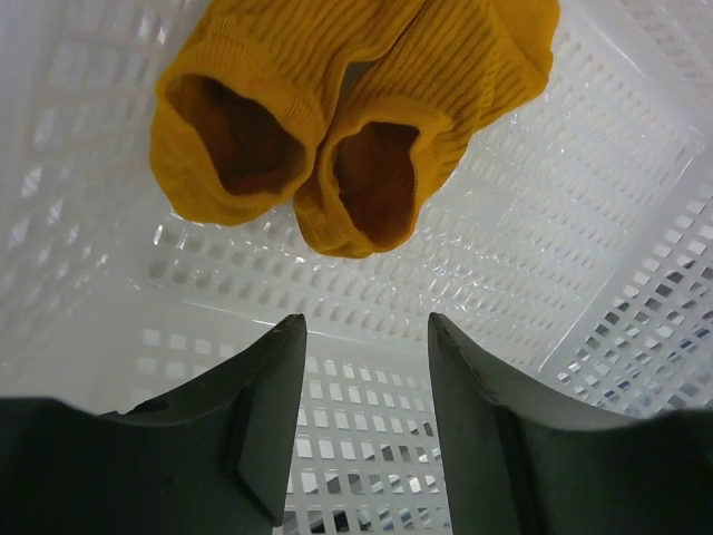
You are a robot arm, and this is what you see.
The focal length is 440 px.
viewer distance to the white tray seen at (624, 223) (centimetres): 27.7
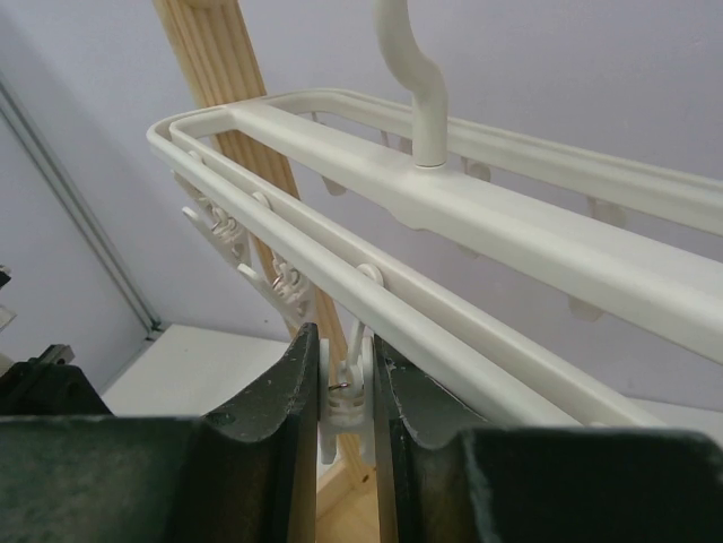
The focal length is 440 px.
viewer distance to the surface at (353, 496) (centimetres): 55.6
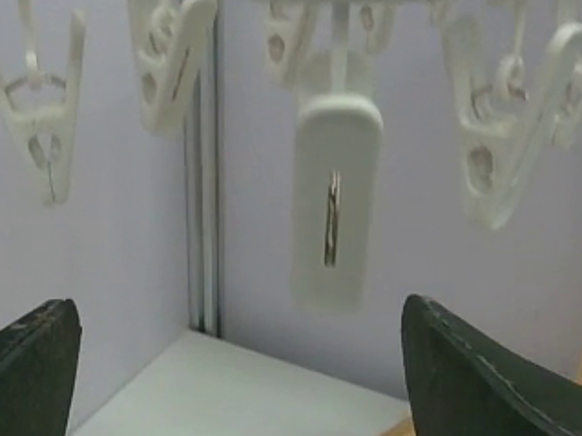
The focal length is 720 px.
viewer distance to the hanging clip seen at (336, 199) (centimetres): 13.5
